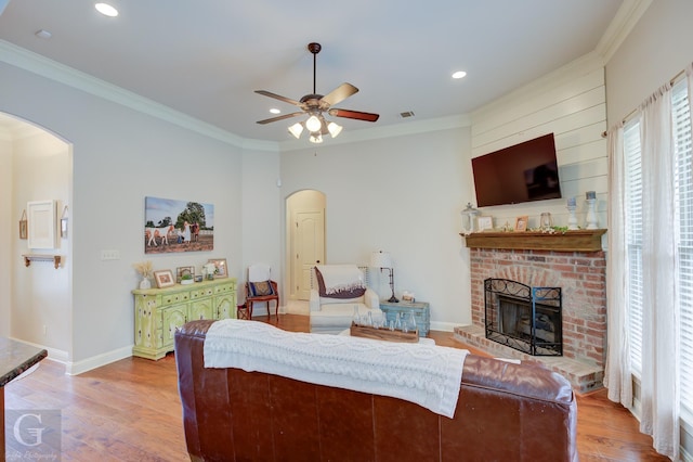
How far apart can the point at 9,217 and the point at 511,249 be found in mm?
6459

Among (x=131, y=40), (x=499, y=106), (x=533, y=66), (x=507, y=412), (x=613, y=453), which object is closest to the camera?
(x=507, y=412)

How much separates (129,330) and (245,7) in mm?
3747

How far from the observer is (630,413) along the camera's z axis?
98.4 inches

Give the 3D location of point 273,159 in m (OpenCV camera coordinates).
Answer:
(-1.35, -1.31, 5.86)

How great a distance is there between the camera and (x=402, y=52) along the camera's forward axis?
3.03m

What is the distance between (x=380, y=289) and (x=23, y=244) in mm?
4853

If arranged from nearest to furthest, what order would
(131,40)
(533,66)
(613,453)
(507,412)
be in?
1. (507,412)
2. (613,453)
3. (131,40)
4. (533,66)

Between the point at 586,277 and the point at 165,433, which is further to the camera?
the point at 586,277

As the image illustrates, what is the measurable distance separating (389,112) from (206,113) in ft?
8.48

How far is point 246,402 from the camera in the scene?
1620 mm

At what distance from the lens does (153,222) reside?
414cm

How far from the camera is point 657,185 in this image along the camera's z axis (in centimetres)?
202

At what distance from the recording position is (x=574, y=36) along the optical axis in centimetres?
281

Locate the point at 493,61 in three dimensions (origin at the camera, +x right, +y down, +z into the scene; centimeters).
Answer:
(149, -172, 320)

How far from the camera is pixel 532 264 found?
3.63 meters

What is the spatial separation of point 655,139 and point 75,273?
516 cm

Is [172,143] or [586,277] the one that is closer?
[586,277]

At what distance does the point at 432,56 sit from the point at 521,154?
1.54 metres

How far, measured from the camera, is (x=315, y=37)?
9.06ft

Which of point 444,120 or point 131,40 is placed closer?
point 131,40

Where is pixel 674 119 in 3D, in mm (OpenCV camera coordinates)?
(2091, -709, 2018)

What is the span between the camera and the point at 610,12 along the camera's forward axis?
2514mm
